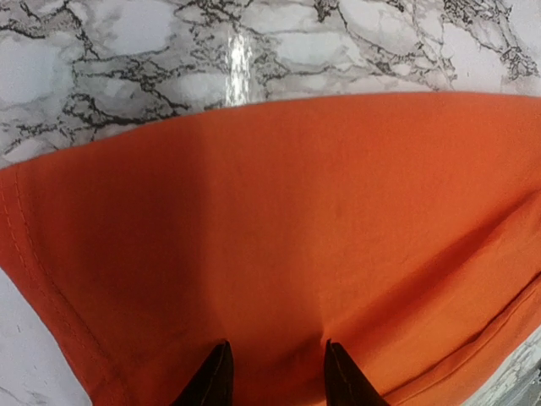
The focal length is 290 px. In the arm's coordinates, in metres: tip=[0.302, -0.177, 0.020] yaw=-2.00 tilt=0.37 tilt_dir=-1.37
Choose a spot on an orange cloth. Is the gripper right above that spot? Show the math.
Orange cloth: at (370, 223)
Where the gripper would land: (272, 344)
Offset right in the picture: about 0.040 m
Offset up in the picture: about 0.044 m
Picture right, in the arm's axes = (cos(yaw), sin(yaw)) = (cos(-2.00), sin(-2.00)) = (-0.416, -0.909)
Picture up, in the arm's axes = (-sin(yaw), cos(yaw)) = (0.909, -0.416)
Move = offset right * picture right + offset up * picture up = 0.040 * (-0.416, -0.909) + 0.044 * (0.909, -0.416) = (0.023, -0.055) m
New position = tip + move = (0.302, -0.177) + (0.023, -0.055) = (0.325, -0.232) m
Distance to move = sqrt(0.023^2 + (-0.055)^2) = 0.060 m
Lined up (within 0.02 m)? 0.060 >= 0.02, so no
